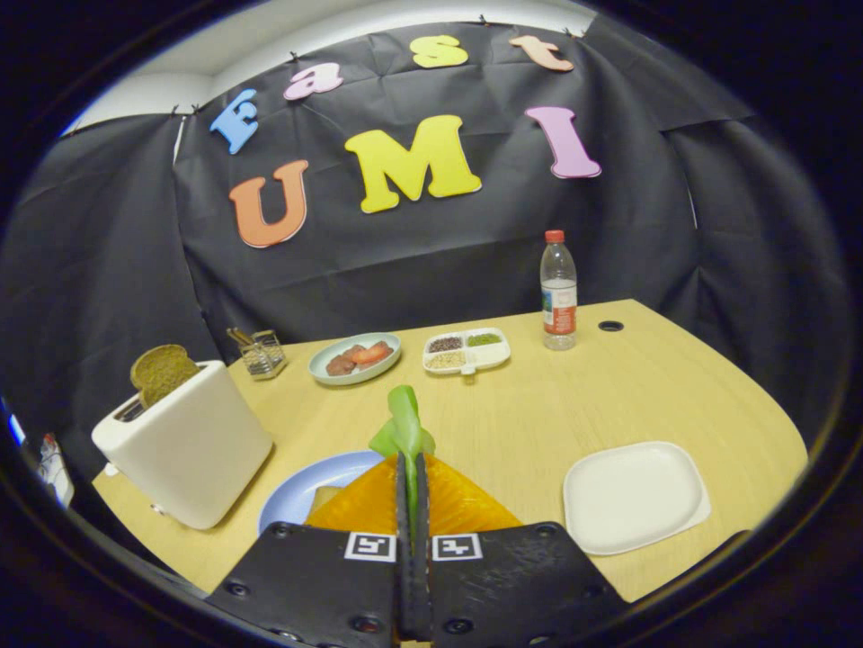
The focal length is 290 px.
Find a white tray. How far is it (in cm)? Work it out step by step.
Pixel: (484, 356)
Edges: (422, 358), (509, 346)
Span in pixels = sqrt((509 - 422)^2 + (358 - 346)^2) = 88 px
Actual span ≈ 16.3 cm
Depth = focal length * actual span / span in pixels = 290 * 16.3 / 88 = 53.7 cm
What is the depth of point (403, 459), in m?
0.127
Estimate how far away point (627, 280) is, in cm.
73.4
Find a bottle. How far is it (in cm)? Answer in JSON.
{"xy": [556, 266], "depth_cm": 43.4}
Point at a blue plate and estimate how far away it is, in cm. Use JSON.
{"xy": [337, 471], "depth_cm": 27.9}
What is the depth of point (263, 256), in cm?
84.2
